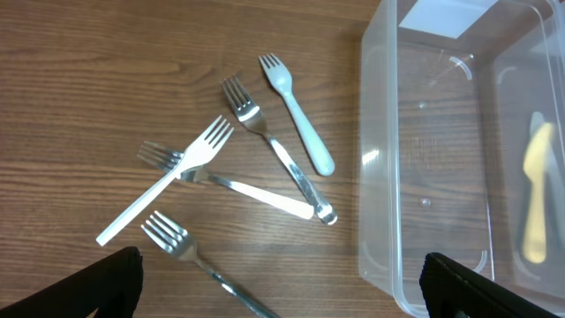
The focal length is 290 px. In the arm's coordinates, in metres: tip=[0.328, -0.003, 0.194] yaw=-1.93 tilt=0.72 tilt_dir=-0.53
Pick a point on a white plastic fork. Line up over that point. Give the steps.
White plastic fork: pixel (275, 70)
Going straight down, the gripper lands at: (251, 241)
Gap right in the image: about 0.020 m
Gap up in the image: about 0.189 m
Image right, in the arm's axes = (cos(yaw), sin(yaw)) = (cos(-1.93), sin(-1.93)) = (-0.352, -0.936)
Image up, in the arm's axes = (-sin(yaw), cos(yaw)) = (0.936, -0.352)
Move = gap right * image right + gap up * image up = 0.020 * (-0.352, -0.936) + 0.189 * (0.936, -0.352) = (0.170, -0.085) m
Goal = tip + move = (0.328, -0.003) + (0.170, -0.085) = (0.498, -0.088) m
Length of the move = sqrt(0.170^2 + (-0.085)^2) = 0.190 m
Lined up to begin with (within 0.02 m)? 0.190 >= 0.02, so no
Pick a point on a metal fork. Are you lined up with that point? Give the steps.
Metal fork: pixel (248, 113)
Going straight down, the gripper lands at: (251, 241)
Gap right in the image: about -0.009 m
Gap up in the image: about 0.135 m
Image right, in the arm's axes = (cos(yaw), sin(yaw)) = (cos(-1.93), sin(-1.93)) = (-0.352, -0.936)
Image up, in the arm's axes = (-sin(yaw), cos(yaw)) = (0.936, -0.352)
Move = gap right * image right + gap up * image up = -0.009 * (-0.352, -0.936) + 0.135 * (0.936, -0.352) = (0.130, -0.039) m
Goal = tip + move = (0.328, -0.003) + (0.130, -0.039) = (0.458, -0.042) m
Length of the move = sqrt(0.130^2 + (-0.039)^2) = 0.136 m
Lined up (within 0.02 m)? 0.136 >= 0.02, so no
